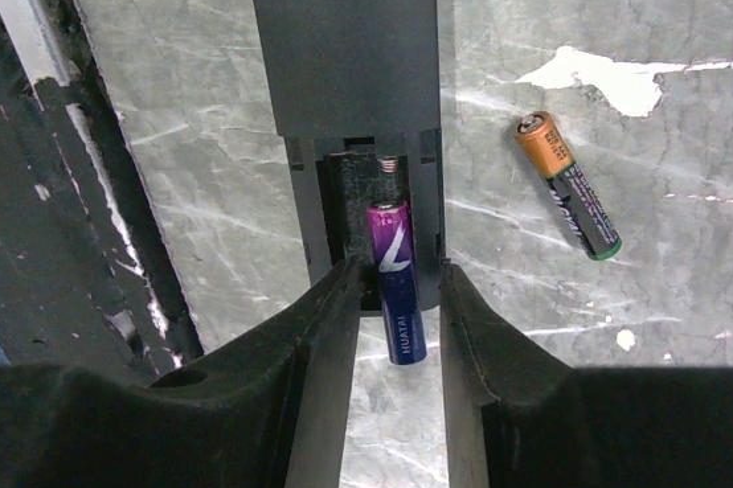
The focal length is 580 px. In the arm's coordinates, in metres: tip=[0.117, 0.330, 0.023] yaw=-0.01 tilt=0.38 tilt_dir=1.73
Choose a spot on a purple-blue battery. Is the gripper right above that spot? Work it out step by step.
Purple-blue battery: at (396, 279)
Spot straight below the gripper: (397, 275)
Gap right in the image ~ 0.000 m
Gap up in the image ~ 0.001 m
Image right, in the arm's axes = (cos(yaw), sin(yaw)) = (cos(-0.01), sin(-0.01)) = (1.000, -0.010)
Image up, in the arm's axes = (-sin(yaw), cos(yaw)) = (0.010, 1.000)
Move = gap right * image right + gap up * image up = 0.000 * (1.000, -0.010) + 0.001 * (0.010, 1.000) = (0.000, 0.001) m
Goal = tip + move = (0.117, 0.330) + (0.000, 0.001) = (0.117, 0.331) m
Length of the move = sqrt(0.000**2 + 0.001**2) = 0.001 m
Lined up (within 0.02 m)? 0.001 < 0.02, so yes
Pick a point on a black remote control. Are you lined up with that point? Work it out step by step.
Black remote control: at (335, 23)
Spot straight below the gripper: (397, 275)
Gap right in the image ~ -0.011 m
Gap up in the image ~ 0.064 m
Image right, in the arm's axes = (cos(yaw), sin(yaw)) = (cos(-0.01), sin(-0.01)) = (1.000, -0.010)
Image up, in the arm's axes = (-sin(yaw), cos(yaw)) = (0.010, 1.000)
Move = gap right * image right + gap up * image up = -0.011 * (1.000, -0.010) + 0.064 * (0.010, 1.000) = (-0.010, 0.064) m
Goal = tip + move = (0.117, 0.330) + (-0.010, 0.064) = (0.107, 0.394) m
Length of the move = sqrt((-0.010)**2 + 0.064**2) = 0.065 m
Lined up (within 0.02 m)? 0.065 >= 0.02, so no
